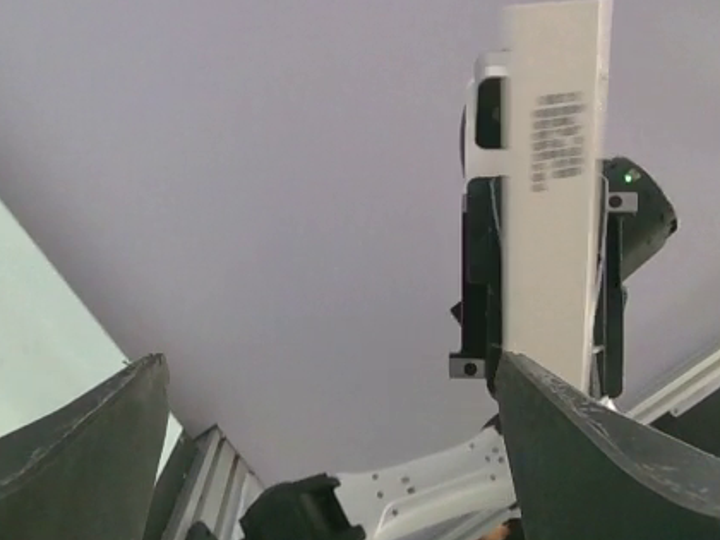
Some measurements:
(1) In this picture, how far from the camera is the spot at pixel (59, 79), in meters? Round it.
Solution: 0.76 m
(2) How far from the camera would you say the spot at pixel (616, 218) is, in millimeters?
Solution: 351 mm
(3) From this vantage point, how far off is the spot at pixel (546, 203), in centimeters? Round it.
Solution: 20 cm
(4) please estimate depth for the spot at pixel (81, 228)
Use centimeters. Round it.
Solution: 79 cm
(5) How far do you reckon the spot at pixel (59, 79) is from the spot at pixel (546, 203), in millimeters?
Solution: 713 mm
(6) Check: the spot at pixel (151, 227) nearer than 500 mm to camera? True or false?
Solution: false
